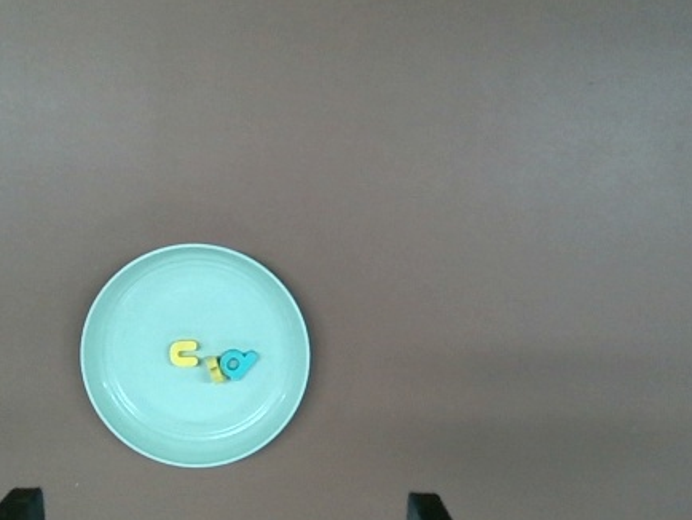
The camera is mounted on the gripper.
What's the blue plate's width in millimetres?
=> Approximately 198 millimeters.
